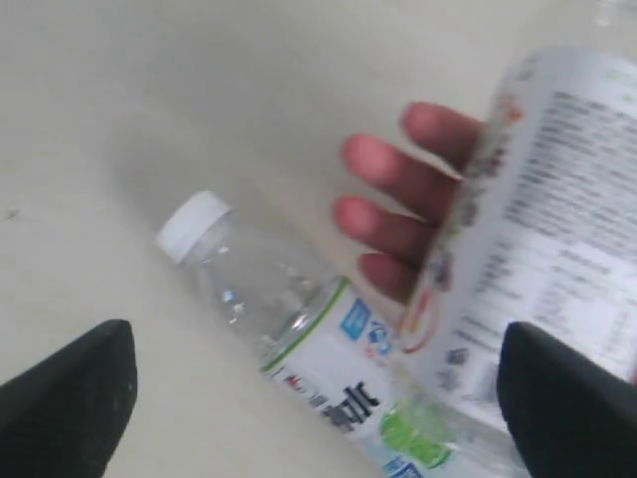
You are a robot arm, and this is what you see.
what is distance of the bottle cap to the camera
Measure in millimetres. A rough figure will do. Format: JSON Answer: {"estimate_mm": 259}
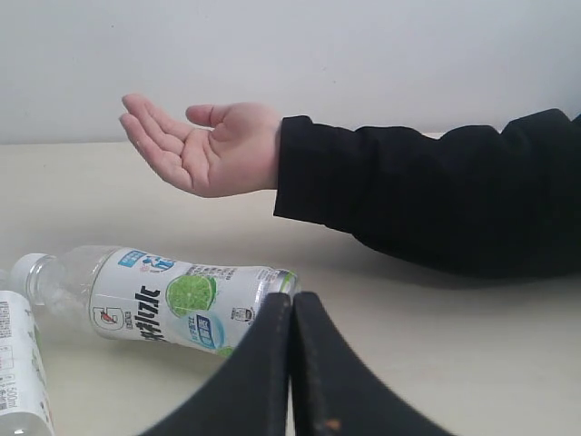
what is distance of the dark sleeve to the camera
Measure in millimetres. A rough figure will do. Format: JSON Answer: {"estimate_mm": 335}
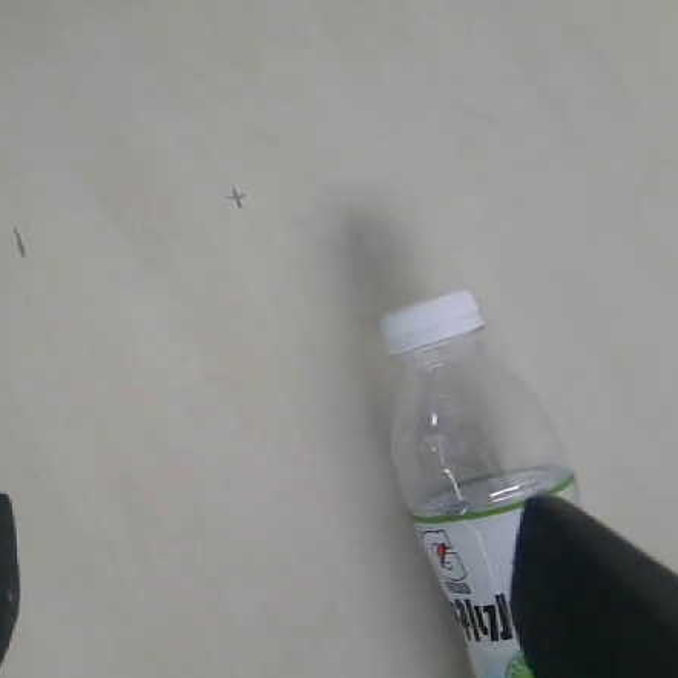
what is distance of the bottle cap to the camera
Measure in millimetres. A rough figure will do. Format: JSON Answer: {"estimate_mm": 308}
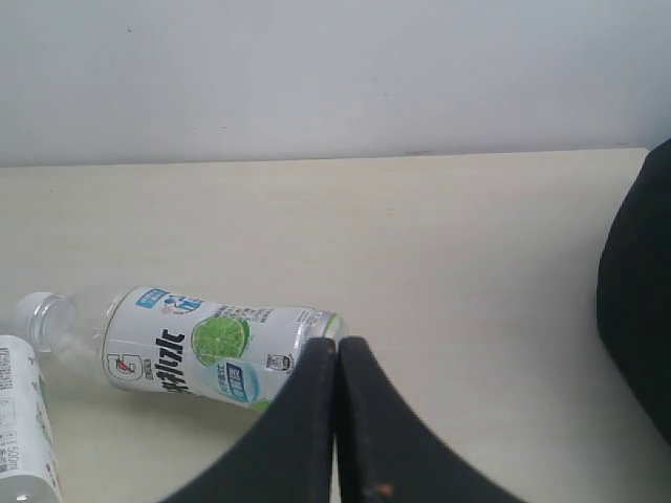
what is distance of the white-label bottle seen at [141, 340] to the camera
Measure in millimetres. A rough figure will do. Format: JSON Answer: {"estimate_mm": 310}
